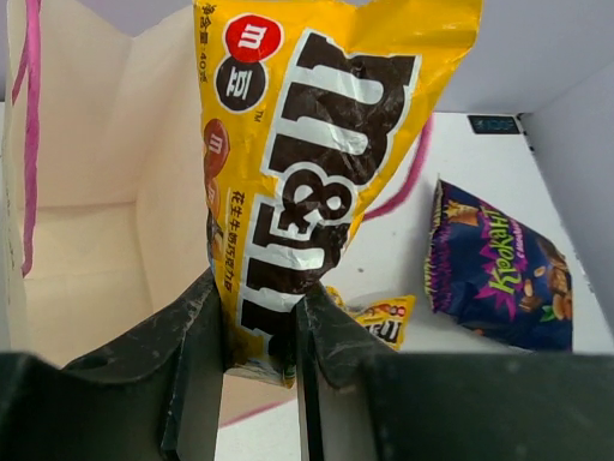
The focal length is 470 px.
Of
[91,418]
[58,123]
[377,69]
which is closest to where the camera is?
[91,418]

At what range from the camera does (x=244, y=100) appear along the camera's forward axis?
10.6 cm

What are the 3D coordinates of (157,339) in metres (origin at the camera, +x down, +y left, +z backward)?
(0.020, 0.028, -0.087)

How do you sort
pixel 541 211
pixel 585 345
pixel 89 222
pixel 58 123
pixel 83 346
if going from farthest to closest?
pixel 541 211 > pixel 585 345 > pixel 89 222 > pixel 83 346 > pixel 58 123

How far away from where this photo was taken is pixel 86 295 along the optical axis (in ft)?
1.326

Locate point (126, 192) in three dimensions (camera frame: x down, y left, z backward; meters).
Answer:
(-0.034, 0.162, -0.413)

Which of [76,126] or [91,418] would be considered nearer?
[91,418]

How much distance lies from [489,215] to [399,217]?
11.1 centimetres

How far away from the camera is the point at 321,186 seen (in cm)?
10.8

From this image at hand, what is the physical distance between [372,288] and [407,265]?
0.204 feet

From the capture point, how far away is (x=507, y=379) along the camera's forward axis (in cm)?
3.5

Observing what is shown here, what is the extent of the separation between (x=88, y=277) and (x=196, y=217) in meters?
0.173

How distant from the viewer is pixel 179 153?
304 millimetres

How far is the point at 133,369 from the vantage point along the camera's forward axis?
0.070 meters

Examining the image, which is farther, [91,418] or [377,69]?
[377,69]

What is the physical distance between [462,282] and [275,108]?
0.473 metres

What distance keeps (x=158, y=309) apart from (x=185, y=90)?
0.697 ft

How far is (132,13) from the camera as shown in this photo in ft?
1.290

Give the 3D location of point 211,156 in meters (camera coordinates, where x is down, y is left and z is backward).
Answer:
(-0.018, 0.023, -0.113)

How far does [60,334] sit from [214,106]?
0.351 m

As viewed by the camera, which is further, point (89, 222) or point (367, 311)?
point (367, 311)

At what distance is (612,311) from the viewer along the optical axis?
746 mm

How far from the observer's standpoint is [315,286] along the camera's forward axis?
0.124m
